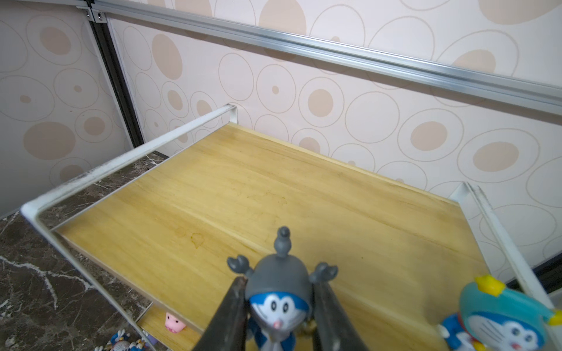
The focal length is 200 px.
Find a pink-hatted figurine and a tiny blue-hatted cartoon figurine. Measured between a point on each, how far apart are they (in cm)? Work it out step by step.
Pink-hatted figurine: pixel (170, 324), depth ≈ 22.6 cm
Tiny blue-hatted cartoon figurine: pixel (278, 293), depth ≈ 7.4 cm
Difference in the image plane ≈ 17.4 cm
Depth difference = 22.6 - 7.4 = 15.2 cm
Total distance = sqrt(difference in the image plane^2 + depth difference^2) = sqrt(17.4^2 + 15.2^2) = 23.1 cm
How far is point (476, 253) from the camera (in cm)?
16.2
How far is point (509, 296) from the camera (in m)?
0.09
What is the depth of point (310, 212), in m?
0.17
